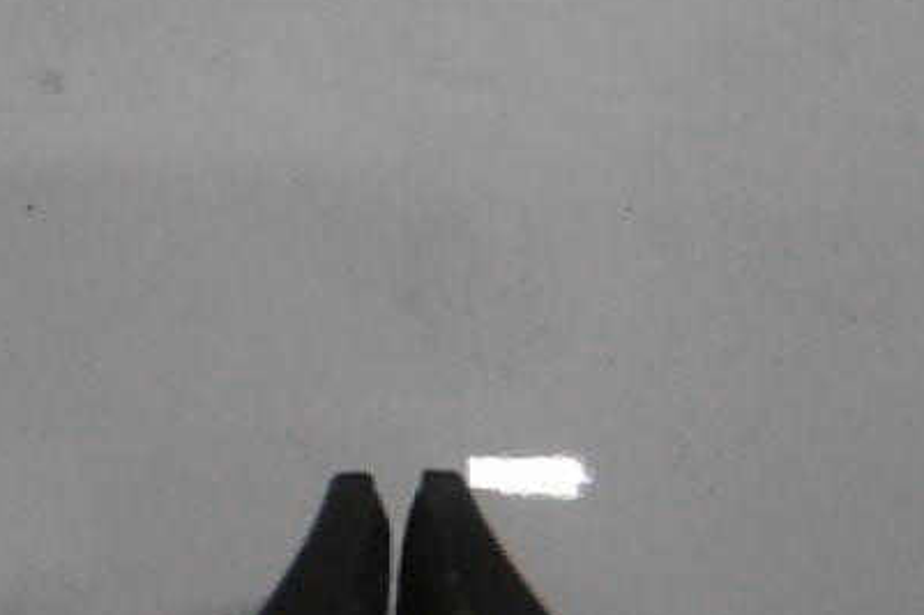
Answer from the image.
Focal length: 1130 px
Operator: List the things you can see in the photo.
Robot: Two dark gripper fingers, a grey surface, a bright white patch
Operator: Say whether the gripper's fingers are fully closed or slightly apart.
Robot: The gripper's fingers are slightly apart.
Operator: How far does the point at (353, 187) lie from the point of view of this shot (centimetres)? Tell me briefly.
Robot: The point at (353, 187) sits 15.8 centimeters from the camera.
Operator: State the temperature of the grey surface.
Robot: Can't tell from the photo
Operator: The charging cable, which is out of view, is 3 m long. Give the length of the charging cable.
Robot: The charging cable is 3 m long.
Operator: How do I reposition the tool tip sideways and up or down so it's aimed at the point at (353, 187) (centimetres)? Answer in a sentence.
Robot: For a straight-on approach to the point at (353, 187), shift the end effector 0.5 centimeters left and 2.2 centimeters up.
